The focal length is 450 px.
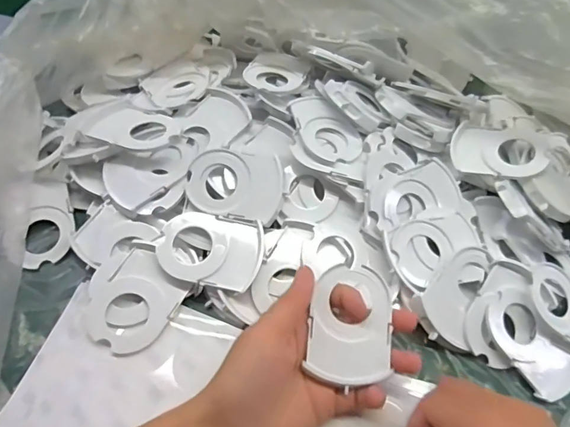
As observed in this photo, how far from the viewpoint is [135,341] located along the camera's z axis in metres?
0.33

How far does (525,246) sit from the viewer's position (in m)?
0.37

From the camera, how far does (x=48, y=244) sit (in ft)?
1.25

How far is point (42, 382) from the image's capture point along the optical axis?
0.32 metres

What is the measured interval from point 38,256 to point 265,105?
22.5 centimetres

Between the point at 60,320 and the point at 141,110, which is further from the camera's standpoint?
the point at 141,110

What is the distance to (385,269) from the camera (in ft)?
1.16

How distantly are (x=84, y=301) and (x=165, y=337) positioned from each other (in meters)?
0.07

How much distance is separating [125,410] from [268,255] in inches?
5.59

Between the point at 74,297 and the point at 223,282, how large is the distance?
11.5 centimetres

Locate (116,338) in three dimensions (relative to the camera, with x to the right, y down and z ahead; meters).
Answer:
(-0.119, 0.089, 0.328)

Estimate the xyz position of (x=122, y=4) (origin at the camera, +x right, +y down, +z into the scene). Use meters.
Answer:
(-0.145, -0.188, 0.403)

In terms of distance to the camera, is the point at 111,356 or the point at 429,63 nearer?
the point at 111,356

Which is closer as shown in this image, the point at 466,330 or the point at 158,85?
the point at 466,330

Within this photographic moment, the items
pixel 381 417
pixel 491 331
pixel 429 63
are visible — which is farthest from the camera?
pixel 429 63

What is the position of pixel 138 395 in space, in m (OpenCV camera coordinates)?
(-0.099, 0.123, 0.314)

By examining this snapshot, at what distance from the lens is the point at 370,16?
16.20 inches

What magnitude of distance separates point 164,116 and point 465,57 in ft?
0.86

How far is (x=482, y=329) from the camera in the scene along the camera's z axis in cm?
34.0

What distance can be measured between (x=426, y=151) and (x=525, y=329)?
0.17 m

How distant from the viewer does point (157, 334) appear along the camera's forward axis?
1.096 ft

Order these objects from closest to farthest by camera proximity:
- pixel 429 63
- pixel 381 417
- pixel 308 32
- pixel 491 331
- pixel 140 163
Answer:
pixel 381 417 < pixel 491 331 < pixel 140 163 < pixel 308 32 < pixel 429 63

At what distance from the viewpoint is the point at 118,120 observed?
0.39 meters
